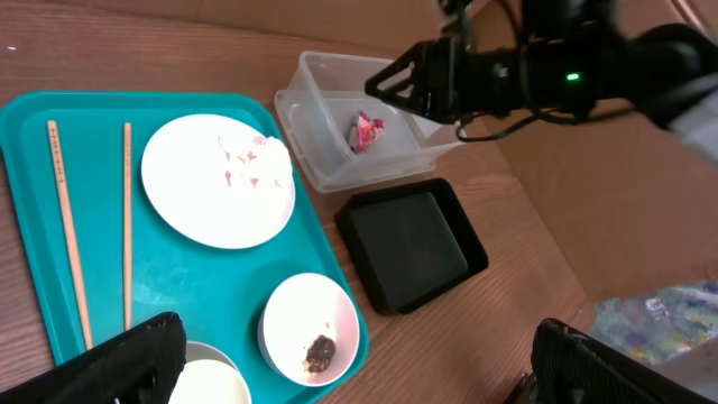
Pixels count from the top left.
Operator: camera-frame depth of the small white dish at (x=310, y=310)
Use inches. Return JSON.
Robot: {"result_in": 18}
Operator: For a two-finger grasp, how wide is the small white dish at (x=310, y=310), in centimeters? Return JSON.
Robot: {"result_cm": 12}
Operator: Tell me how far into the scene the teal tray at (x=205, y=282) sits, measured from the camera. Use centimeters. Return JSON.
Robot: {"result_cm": 40}
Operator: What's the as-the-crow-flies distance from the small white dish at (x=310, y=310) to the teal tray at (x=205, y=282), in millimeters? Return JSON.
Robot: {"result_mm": 126}
